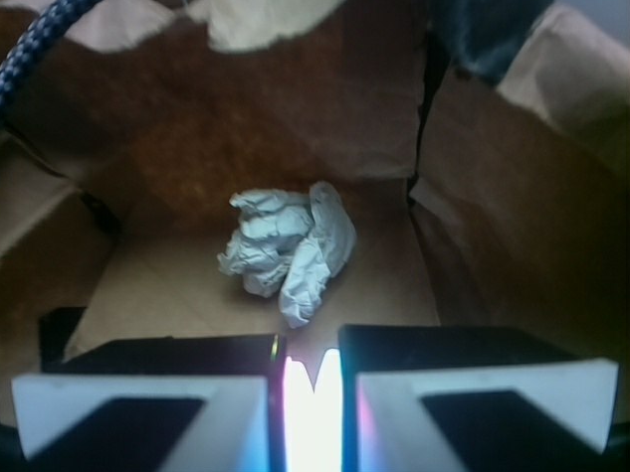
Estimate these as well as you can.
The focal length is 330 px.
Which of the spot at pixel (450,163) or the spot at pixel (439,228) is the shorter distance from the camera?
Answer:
the spot at pixel (450,163)
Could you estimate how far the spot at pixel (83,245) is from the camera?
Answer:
5.6 inches
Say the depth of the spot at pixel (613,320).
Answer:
3.2 inches
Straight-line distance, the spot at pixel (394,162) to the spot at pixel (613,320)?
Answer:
3.6 inches
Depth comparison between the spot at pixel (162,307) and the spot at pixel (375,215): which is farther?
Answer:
the spot at pixel (375,215)
